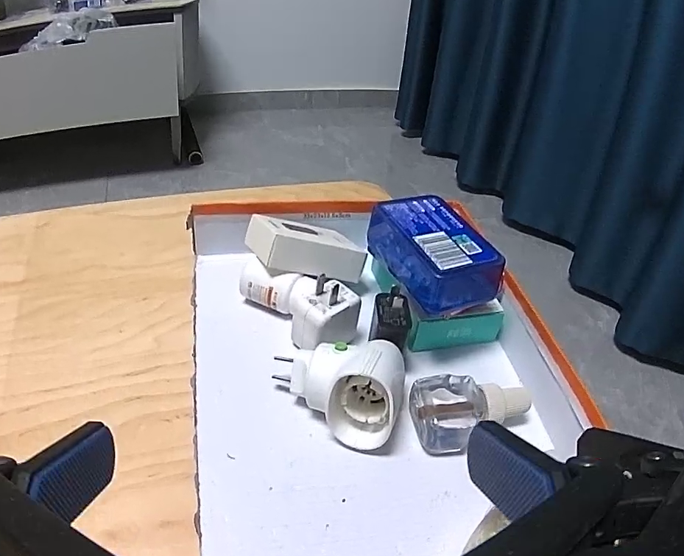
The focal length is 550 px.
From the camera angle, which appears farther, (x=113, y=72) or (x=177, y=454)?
(x=113, y=72)

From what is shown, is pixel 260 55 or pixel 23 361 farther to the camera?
pixel 260 55

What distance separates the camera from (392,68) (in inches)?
67.22

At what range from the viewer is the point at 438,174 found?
143.0cm

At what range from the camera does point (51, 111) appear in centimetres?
102.0

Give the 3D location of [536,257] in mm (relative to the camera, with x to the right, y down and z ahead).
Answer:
(423, -47, 1154)

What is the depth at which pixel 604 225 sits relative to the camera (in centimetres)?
101.2

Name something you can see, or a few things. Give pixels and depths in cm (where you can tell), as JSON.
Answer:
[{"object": "orange-rimmed white tray", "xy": [547, 347]}, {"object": "white plug adapter", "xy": [327, 314], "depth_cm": 30.9}, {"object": "white box", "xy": [305, 248]}, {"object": "blue plastic box", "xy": [436, 252]}, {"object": "clear glass refill bottle", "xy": [450, 414]}]

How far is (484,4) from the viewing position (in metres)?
1.26

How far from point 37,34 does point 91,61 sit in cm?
16.9

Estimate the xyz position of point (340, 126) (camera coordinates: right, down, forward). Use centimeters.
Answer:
(0.0, -45.2, 161.4)

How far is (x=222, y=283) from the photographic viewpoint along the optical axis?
0.38 metres

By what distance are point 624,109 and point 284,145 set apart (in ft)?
2.89

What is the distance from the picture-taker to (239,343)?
335 mm

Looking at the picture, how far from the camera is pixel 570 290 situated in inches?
42.12

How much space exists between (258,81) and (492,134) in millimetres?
728

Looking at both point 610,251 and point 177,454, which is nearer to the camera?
point 177,454

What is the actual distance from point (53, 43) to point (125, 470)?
1.04m
